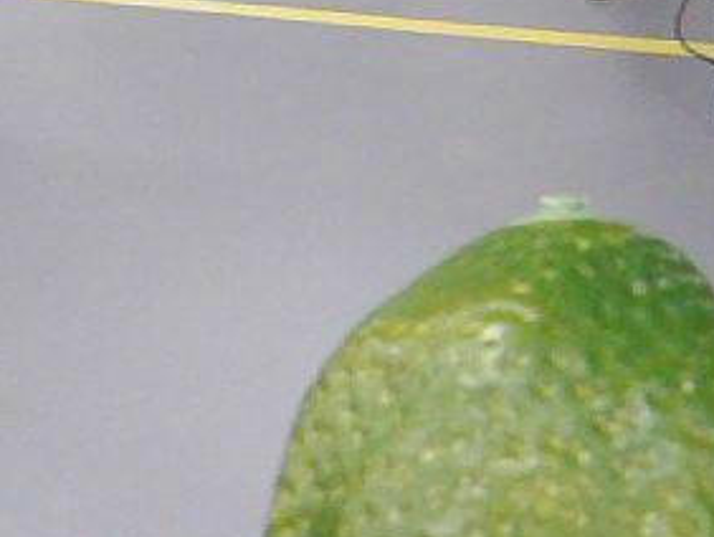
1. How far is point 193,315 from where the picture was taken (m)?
2.15
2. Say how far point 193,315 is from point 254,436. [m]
0.37
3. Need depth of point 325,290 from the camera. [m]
2.12
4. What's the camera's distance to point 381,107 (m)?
2.65
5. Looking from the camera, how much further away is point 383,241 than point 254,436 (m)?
0.36
